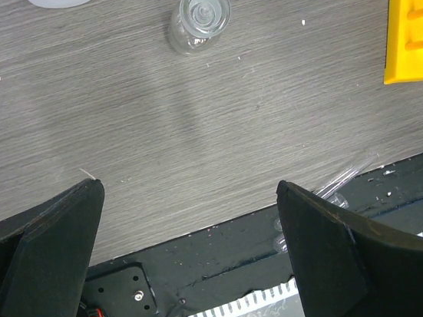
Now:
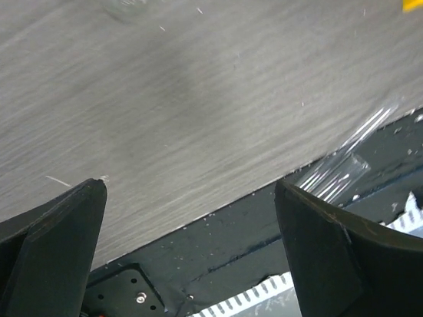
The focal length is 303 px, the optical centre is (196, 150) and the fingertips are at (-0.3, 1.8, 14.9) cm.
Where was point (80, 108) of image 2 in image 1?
[125, 115]
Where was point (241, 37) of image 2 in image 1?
[266, 84]
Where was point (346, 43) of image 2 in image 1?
[342, 105]
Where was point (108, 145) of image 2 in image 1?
[141, 151]
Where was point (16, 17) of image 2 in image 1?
[92, 31]
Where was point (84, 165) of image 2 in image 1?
[115, 164]
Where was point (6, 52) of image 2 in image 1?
[75, 57]
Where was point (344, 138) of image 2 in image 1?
[330, 178]
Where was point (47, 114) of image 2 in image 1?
[95, 115]
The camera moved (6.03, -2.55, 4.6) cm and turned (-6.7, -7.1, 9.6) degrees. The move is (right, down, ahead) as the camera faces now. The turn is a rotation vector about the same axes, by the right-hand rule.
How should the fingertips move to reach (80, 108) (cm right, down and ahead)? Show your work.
In image 1: (125, 115)
Lens distortion: small
Corrected for the turn = (125, 115) rotated by (6.7, 7.1, -9.6) degrees = (155, 89)
Disparity in x = 155 − 80 = 75 px
Pixels from centre = 155 − 196 = -41 px
Depth = (focal length × move right − pixels from centre × move ahead) ÷ disparity = (303 × 6.03 − (-41) × 4.6) ÷ 75 = (1827.09 − (-188.6)) ÷ 75 = 2015.69 ÷ 75 = 26.9 cm
Right of the camera = (x − centre x) × depth ÷ focal length = (80 − 196) × 26.9 ÷ 303 = -10.3 cm
Down from the camera = (y − centre y) × depth ÷ focal length = (108 − 150) × 26.9 ÷ 303 = -3.7 cm
From the fingertips = (right, down, depth) − fingertips = (-10.3, -3.7, 26.9) − (-0.3, 1.8, 14.9) = (-10.0, -5.5, 12.0) cm
Between the fingers? no
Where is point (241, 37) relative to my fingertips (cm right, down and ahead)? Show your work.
In image 1: (266, 84)
Lens distortion: small
Corrected for the turn = (266, 84) rotated by (6.7, 7.1, -9.6) degrees = (294, 28)
Disparity in x = 294 − 241 = 53 px
Pixels from centre = 294 − 196 = 98 px
Depth = (focal length × move right − pixels from centre × move ahead) ÷ disparity = (303 × 6.03 − 98 × 4.6) ÷ 53 = (1827.09 − 450.8) ÷ 53 = 1376.29 ÷ 53 = 26.0 cm
Right of the camera = (x − centre x) × depth ÷ focal length = (241 − 196) × 26.0 ÷ 303 = 3.9 cm
Down from the camera = (y − centre y) × depth ÷ focal length = (37 − 150) × 26.0 ÷ 303 = -9.7 cm
From the fingertips = (right, down, depth) − fingertips = (3.9, -9.7, 26.0) − (-0.3, 1.8, 14.9) = (4.2, -11.5, 11.1) cm
Between the fingers? no
